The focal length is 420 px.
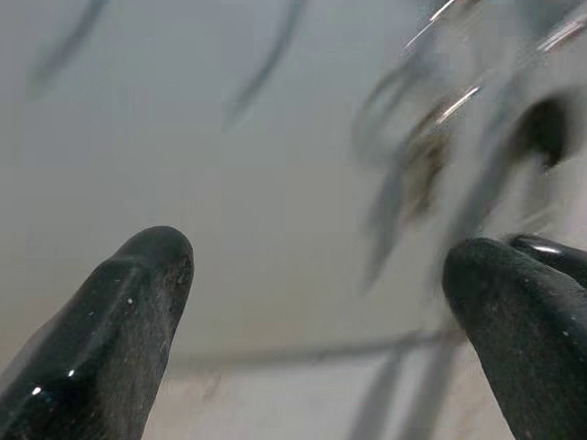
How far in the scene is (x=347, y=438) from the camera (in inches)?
10.05

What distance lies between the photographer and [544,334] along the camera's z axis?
0.068 metres

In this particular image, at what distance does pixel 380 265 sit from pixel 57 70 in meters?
0.163

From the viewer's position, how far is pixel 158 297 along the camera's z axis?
7.9 cm

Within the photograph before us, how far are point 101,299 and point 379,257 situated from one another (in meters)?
0.163

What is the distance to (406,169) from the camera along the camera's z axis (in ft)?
0.649

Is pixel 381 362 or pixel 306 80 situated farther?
pixel 381 362

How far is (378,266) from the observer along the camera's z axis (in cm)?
21.3

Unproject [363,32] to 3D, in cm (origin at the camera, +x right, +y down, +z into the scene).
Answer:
(2.9, -7.7, 17.0)

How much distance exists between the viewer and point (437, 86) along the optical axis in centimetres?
18.9

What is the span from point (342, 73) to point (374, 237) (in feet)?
0.260

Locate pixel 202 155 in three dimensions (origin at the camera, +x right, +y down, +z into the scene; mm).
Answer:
(-36, -26, 164)

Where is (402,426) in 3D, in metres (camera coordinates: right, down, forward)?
(0.070, 0.133, 0.270)

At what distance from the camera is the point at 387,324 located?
23.1 cm

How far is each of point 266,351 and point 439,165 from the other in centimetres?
12.6

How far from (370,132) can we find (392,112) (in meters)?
0.014

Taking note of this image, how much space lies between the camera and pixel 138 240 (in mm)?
90

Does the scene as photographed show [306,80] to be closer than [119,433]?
No

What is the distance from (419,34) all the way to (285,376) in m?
0.179

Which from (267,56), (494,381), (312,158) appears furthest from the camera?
(312,158)

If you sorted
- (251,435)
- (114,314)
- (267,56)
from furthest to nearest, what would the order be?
(251,435)
(267,56)
(114,314)

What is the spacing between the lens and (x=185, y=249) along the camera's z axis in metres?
0.098

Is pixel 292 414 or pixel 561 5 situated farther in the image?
pixel 292 414
